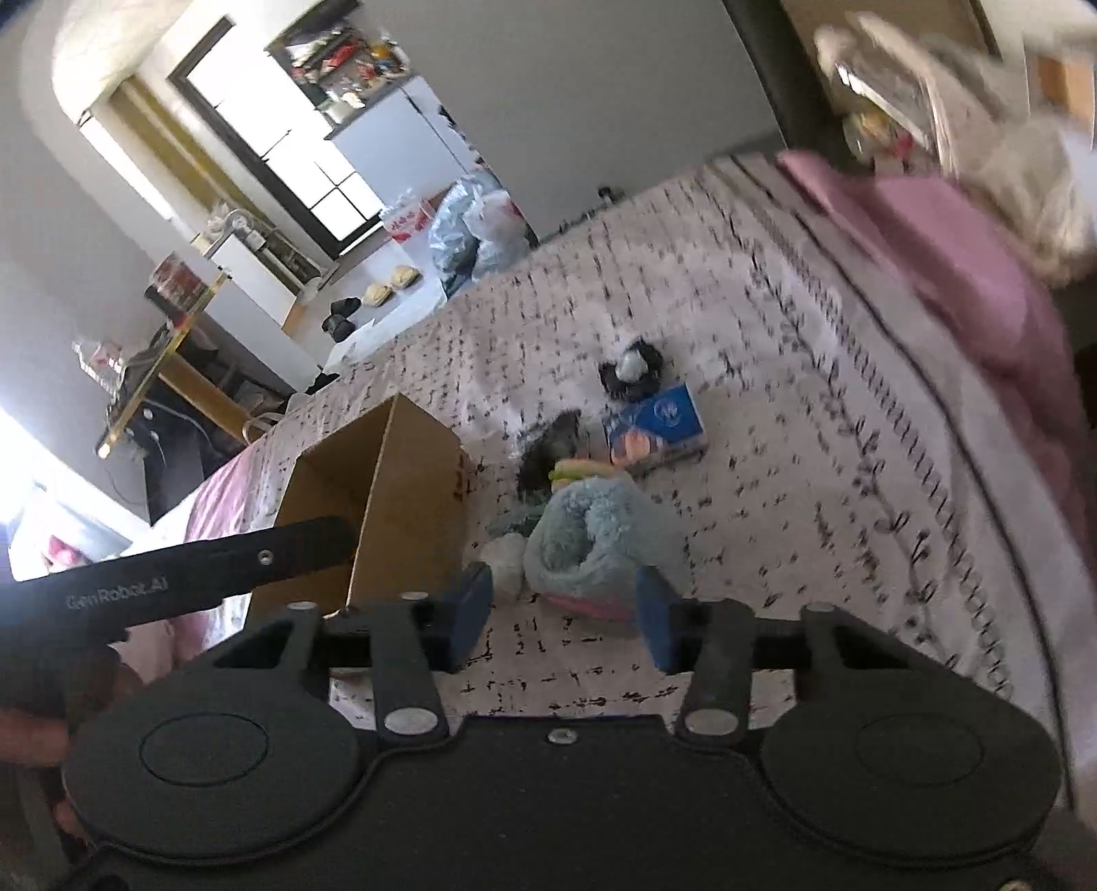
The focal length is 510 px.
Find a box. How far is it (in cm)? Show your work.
Position in the image: (657, 431)
Edge pixels: (609, 449), (698, 414)
Size in the image = √((698 − 609)² + (449 − 414)²) = 96 px
Actual size ≈ 6.9 cm
Depth = focal length × actual size ÷ size in the image = 510 × 6.9 ÷ 96 = 36.7 cm
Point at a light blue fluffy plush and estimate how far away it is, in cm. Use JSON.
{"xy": [600, 530], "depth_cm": 27.4}
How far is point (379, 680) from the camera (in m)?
0.064
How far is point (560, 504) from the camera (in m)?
0.299
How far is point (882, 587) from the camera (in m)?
0.226
